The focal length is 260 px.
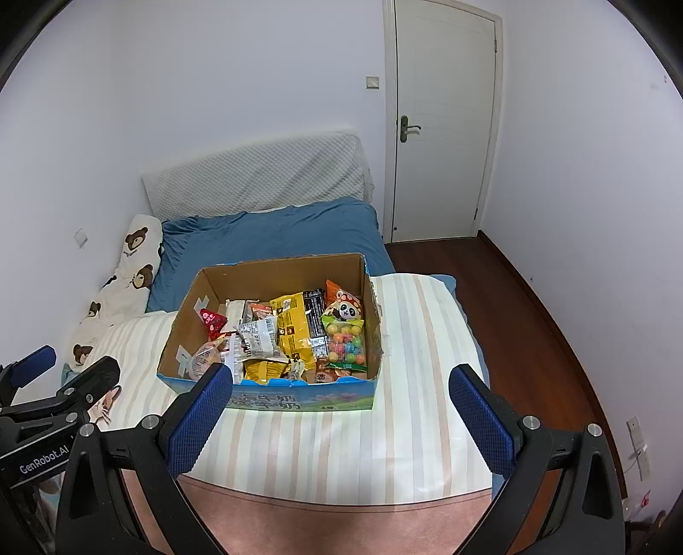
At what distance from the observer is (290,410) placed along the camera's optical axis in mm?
415

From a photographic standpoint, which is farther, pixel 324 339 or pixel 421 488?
pixel 324 339

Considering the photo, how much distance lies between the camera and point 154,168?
1.449 m

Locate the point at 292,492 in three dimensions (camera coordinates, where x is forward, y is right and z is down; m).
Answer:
(0.319, -0.072, 0.316)

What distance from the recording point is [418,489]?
0.304 meters

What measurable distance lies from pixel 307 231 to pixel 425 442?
142.3cm

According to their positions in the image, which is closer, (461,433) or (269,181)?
(461,433)

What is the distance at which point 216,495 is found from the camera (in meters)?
0.307

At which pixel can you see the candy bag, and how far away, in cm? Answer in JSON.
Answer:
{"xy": [348, 343], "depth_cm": 45.9}

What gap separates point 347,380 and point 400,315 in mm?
257

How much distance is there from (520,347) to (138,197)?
9.326 feet

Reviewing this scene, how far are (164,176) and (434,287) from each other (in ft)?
6.116

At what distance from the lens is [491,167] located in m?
1.932

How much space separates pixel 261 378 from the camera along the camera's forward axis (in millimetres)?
424

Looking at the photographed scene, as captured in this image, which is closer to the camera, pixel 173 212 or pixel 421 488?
pixel 421 488

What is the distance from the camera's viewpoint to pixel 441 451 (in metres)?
0.343

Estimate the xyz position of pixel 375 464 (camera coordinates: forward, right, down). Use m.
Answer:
(0.343, 0.058, 0.271)

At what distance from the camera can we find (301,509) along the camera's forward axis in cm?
29.9

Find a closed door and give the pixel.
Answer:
[444, 119]
